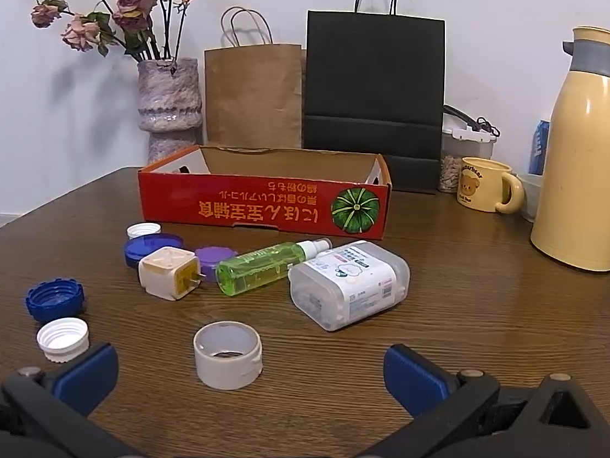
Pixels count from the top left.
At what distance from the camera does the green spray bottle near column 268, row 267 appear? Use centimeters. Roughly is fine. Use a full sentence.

From the viewpoint of this photo, the green spray bottle near column 268, row 267 is 37 centimeters away.

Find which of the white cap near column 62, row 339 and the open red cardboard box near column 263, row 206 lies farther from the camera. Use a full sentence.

Of the pair the white cap near column 62, row 339 and the open red cardboard box near column 263, row 206, the one farther out is the open red cardboard box.

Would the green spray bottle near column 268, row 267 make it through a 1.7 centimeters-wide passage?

No

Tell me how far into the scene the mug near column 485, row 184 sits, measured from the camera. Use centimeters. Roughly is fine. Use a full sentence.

Seen from the camera, the mug near column 485, row 184 lies at a depth of 60 centimeters.

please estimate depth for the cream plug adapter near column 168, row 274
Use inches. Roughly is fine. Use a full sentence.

The camera is separated from the cream plug adapter near column 168, row 274 by 14 inches.

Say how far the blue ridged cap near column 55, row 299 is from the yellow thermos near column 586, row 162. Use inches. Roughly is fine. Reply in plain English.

Straight-line distance, the blue ridged cap near column 55, row 299 to the yellow thermos near column 586, row 162: 24 inches.

